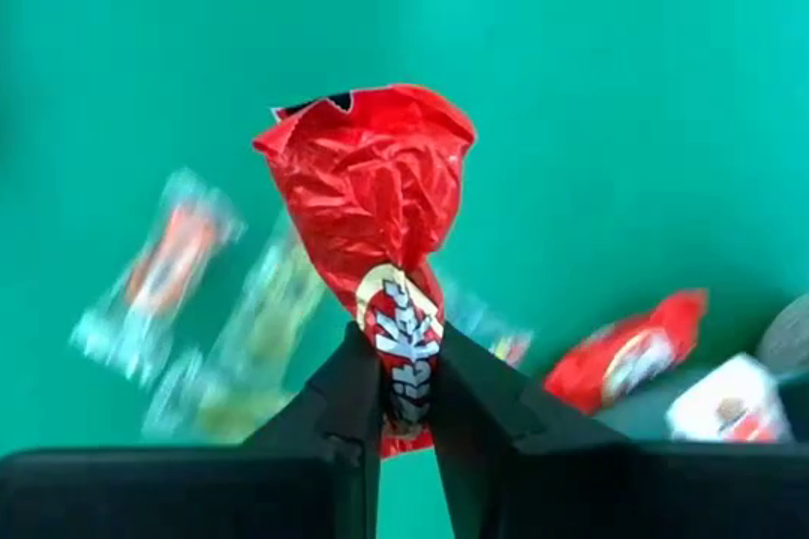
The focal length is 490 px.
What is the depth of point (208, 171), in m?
0.205
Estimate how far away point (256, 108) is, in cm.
21.0
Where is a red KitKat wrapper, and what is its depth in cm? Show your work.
Pixel: (628, 352)
Opposite edges: (616, 325), (647, 377)
Size in the image = sqrt((647 - 616)**2 + (377 - 325)**2) = 61 px
Physical size ~ 2.6 cm
Distance = focal length * physical size / size in the image = 490 * 2.6 / 61 = 20.9 cm
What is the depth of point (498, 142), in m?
0.231
